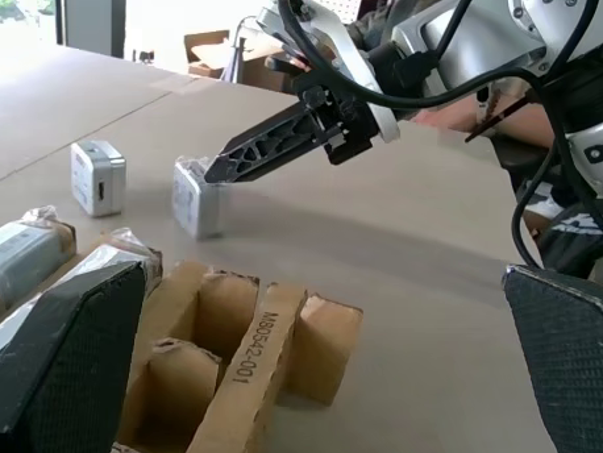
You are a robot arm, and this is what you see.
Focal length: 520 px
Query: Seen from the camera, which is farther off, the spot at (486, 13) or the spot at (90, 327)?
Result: The spot at (486, 13)
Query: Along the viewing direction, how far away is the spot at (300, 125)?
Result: 11.8in
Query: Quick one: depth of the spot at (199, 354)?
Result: 6.7in
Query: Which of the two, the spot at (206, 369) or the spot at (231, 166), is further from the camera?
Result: The spot at (231, 166)
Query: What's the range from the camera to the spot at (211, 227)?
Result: 12.8in
